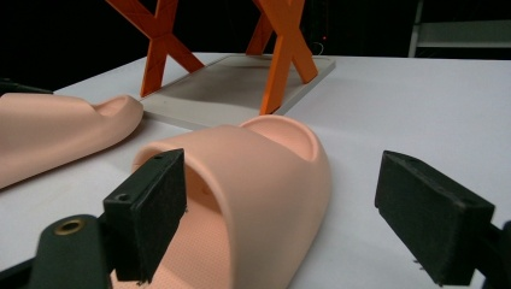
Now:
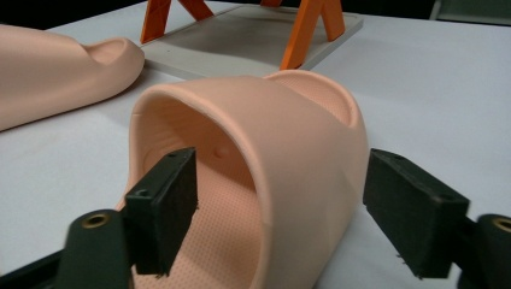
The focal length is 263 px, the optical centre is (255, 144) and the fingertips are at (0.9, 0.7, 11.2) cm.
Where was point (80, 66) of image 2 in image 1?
[87, 120]
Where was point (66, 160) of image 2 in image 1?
[77, 206]
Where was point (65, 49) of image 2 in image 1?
[75, 109]
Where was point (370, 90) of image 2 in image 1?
[341, 125]
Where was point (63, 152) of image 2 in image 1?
[73, 199]
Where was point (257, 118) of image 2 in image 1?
[225, 163]
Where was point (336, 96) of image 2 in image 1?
[302, 136]
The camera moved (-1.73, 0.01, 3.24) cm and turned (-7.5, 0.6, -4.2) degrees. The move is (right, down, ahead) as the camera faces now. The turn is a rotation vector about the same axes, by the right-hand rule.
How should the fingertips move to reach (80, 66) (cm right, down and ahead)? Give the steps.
In image 1: (87, 120)
Lens distortion: small
Without the rotation = (87, 120) rotated by (7.5, -0.6, 4.2) degrees = (83, 72)
Parallax in y = 72 − 66 = 6 px, too small to triangulate
Estimated depth ≈ 25.0 cm
Right of the camera ≈ -16.8 cm
Down from the camera ≈ -7.5 cm
From the fingertips = (right, down, depth) − fingertips = (-16.8, -7.5, 25.0) − (0.9, 0.7, 11.2) = (-17.7, -8.2, 13.8) cm
Between the fingers? no
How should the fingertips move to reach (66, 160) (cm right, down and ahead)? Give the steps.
In image 1: (77, 206)
Lens distortion: small
Without the rotation = (77, 206) rotated by (7.5, -0.6, 4.2) degrees = (74, 158)
Parallax in x = 74 − 66 = 8 px, too small to triangulate
Estimated depth ≈ 20.8 cm
Right of the camera ≈ -15.1 cm
Down from the camera ≈ 1.3 cm
From the fingertips = (right, down, depth) − fingertips = (-15.1, 1.3, 20.8) − (0.9, 0.7, 11.2) = (-16.0, 0.6, 9.6) cm
Between the fingers? no
